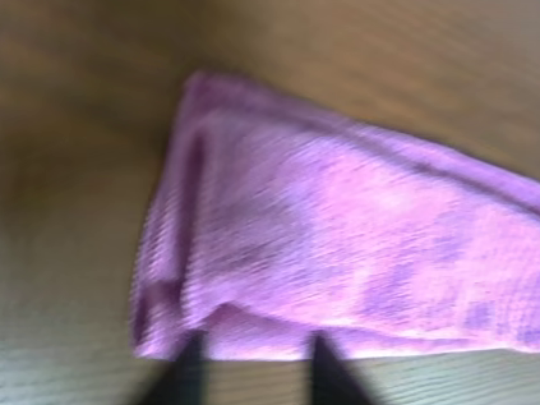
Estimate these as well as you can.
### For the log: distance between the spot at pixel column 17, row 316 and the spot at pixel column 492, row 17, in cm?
30.2

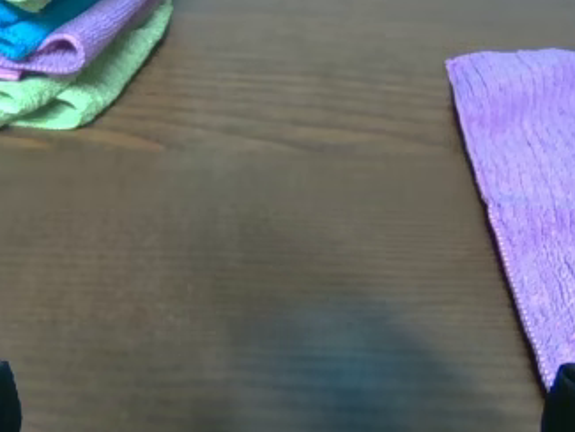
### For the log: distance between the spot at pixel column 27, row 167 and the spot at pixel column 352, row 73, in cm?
20.3

